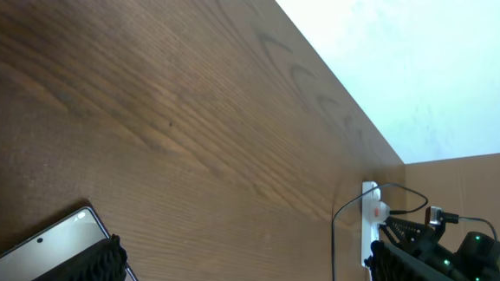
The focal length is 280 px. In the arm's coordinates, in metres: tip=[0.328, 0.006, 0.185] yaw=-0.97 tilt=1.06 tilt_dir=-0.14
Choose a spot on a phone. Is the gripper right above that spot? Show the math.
Phone: at (54, 254)
Spot straight below the gripper: (61, 237)
Offset right in the image ≈ -0.002 m
Offset up in the image ≈ -0.012 m
Image right, in the arm's axes = (cos(yaw), sin(yaw)) = (cos(-0.97), sin(-0.97)) = (0.565, -0.825)
Image up, in the arm's axes = (-sin(yaw), cos(yaw)) = (0.825, 0.565)
Move = offset right * image right + offset up * image up = -0.002 * (0.565, -0.825) + (-0.012) * (0.825, 0.565) = (-0.011, -0.005) m
Target = tip + move = (0.328, 0.006) + (-0.011, -0.005) = (0.317, 0.001) m
Length of the move = sqrt((-0.011)^2 + (-0.005)^2) = 0.012 m
Lined up (within 0.02 m)? 0.012 < 0.02, so yes
